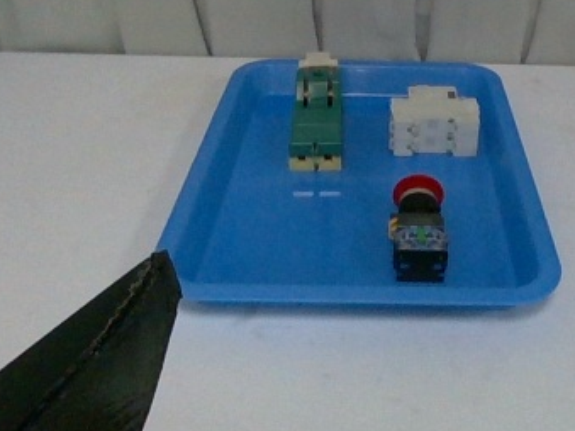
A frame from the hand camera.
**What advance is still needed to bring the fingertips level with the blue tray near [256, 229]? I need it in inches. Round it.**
About 13 inches

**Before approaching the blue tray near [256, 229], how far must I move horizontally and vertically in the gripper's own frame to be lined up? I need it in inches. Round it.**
Left 4 inches, then down 10 inches

